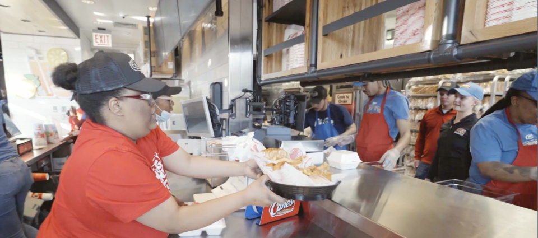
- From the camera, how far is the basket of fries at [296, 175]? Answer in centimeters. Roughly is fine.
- 93 cm
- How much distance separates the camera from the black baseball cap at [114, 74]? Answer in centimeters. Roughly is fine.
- 96 cm
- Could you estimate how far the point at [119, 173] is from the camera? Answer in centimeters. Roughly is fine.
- 85 cm
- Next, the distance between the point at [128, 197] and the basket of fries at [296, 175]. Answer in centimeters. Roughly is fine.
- 47 cm
